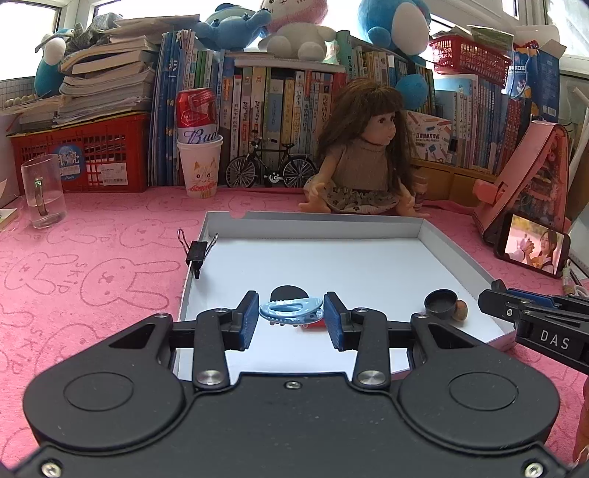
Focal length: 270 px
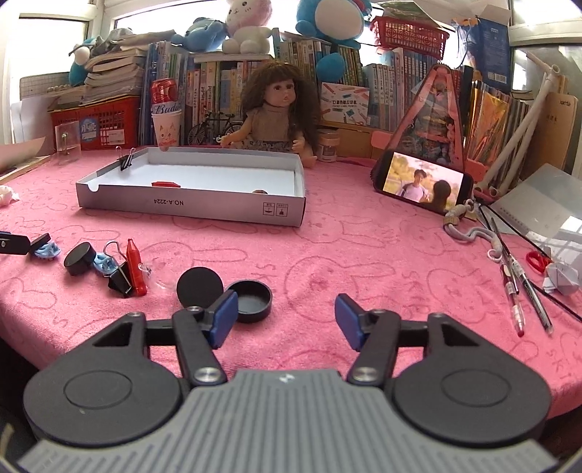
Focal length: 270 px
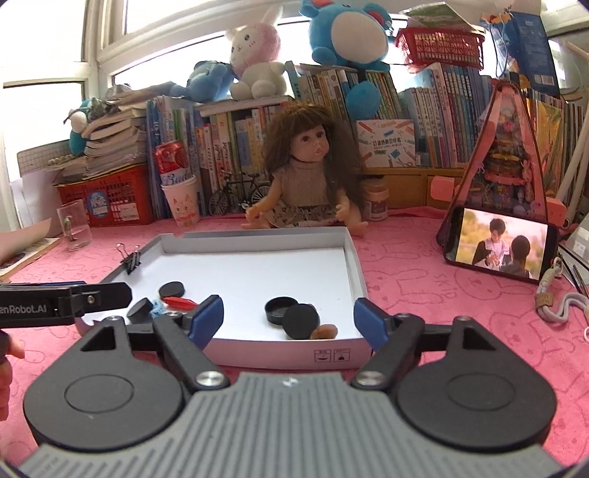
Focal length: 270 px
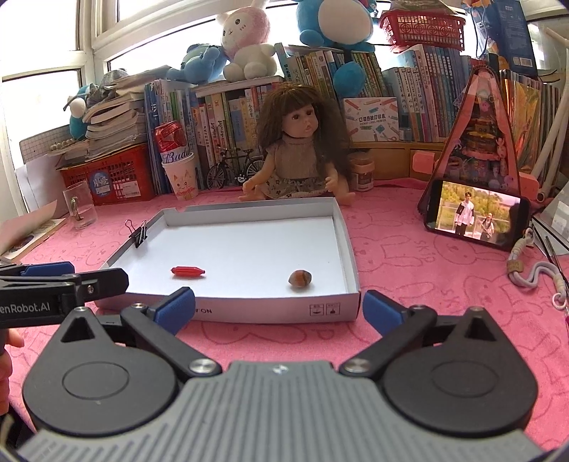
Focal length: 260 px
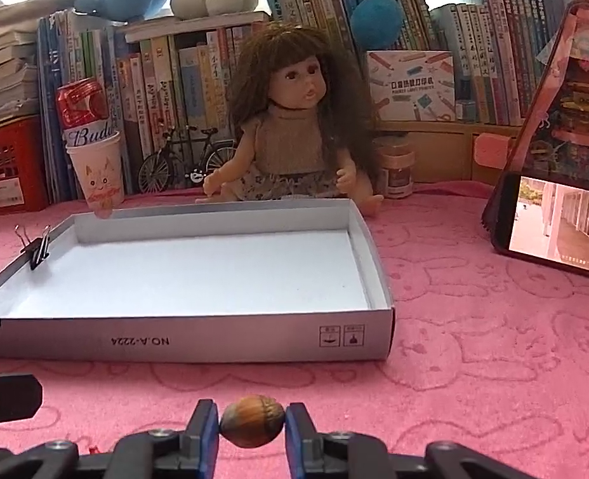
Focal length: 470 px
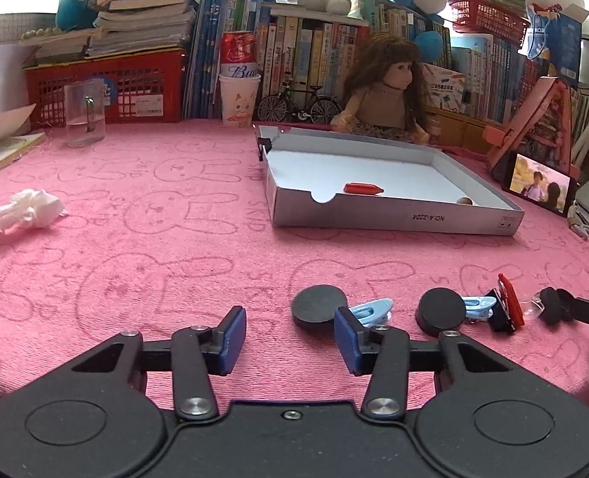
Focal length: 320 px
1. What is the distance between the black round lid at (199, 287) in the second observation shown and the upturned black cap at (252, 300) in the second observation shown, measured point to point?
Around 3.8cm
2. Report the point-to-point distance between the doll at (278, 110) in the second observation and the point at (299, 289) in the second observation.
Around 45.1cm
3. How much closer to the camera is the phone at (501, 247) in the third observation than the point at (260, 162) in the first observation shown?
22.3cm
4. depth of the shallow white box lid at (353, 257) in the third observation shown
Around 31.2cm
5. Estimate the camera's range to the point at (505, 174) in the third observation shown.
Around 28.4cm
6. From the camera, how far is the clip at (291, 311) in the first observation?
Around 15.2cm
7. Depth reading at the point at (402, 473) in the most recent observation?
Around 4.1cm
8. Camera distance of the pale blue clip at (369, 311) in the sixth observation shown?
Around 18.5cm
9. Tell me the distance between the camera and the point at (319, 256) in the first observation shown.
Around 31.3cm
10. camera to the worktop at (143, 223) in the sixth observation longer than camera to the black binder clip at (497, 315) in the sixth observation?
Yes
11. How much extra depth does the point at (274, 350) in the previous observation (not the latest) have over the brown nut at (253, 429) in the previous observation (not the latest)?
Around 14.0cm
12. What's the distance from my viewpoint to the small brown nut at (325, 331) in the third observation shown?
Around 22.2cm
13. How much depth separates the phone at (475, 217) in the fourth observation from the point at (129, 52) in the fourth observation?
Around 39.1cm
